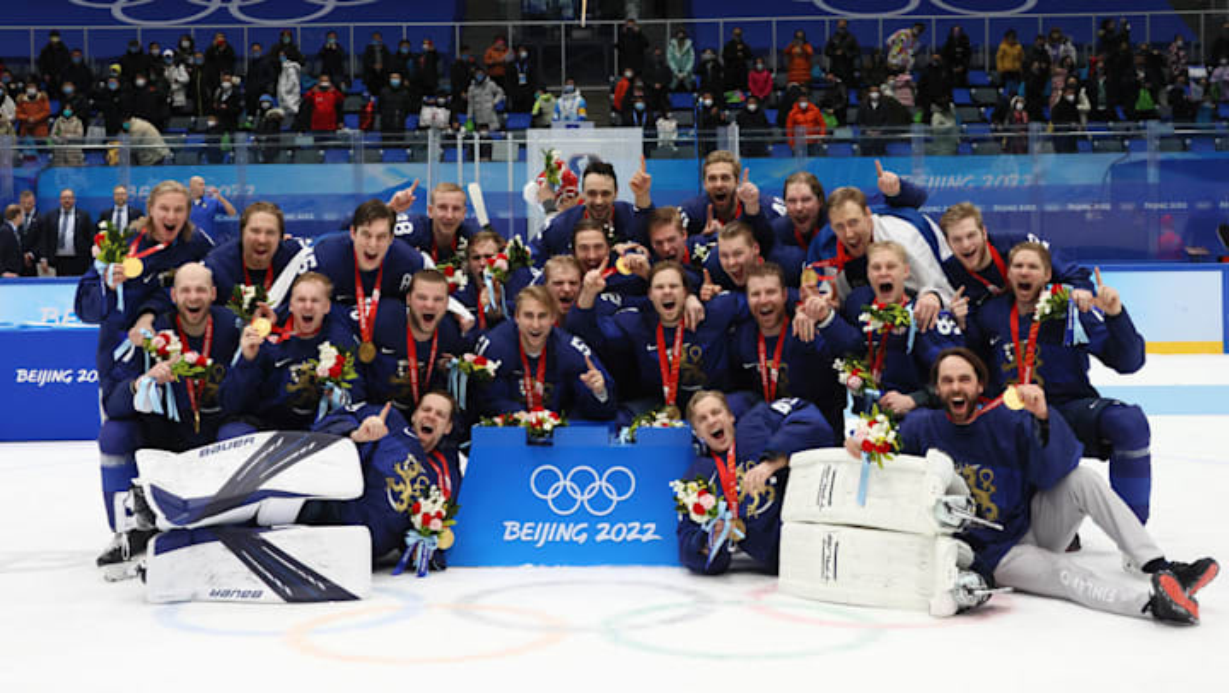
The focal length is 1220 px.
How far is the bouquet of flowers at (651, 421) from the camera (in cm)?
581.1
